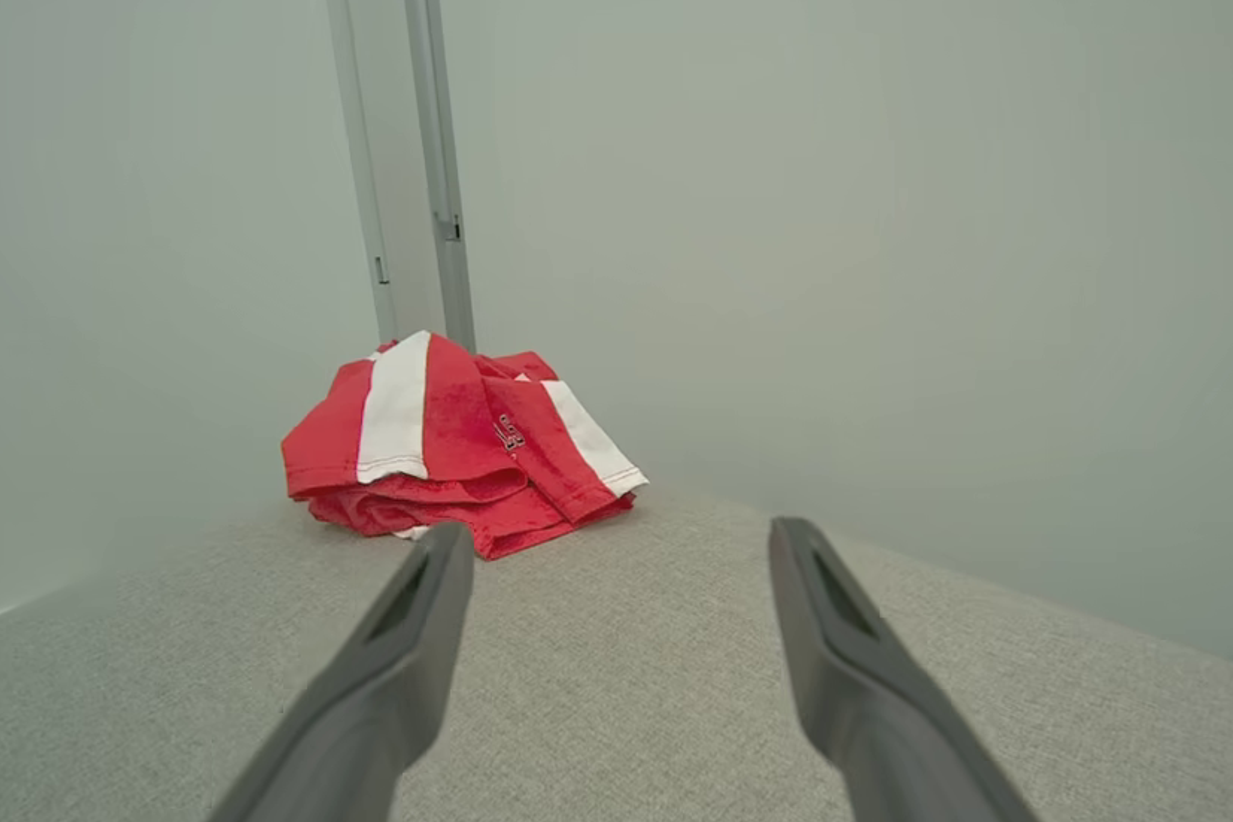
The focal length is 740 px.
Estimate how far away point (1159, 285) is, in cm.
52.3
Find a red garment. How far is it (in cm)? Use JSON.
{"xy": [451, 436], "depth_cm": 49.3}
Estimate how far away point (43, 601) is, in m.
0.441
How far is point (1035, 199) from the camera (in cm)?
55.9
